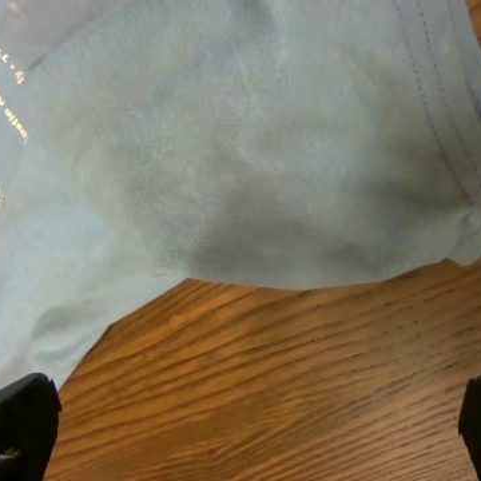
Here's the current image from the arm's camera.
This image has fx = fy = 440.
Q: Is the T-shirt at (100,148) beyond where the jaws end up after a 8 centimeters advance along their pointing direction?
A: yes
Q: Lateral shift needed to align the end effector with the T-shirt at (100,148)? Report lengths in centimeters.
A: left 7.6 centimeters
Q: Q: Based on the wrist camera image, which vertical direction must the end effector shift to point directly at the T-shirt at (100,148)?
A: up
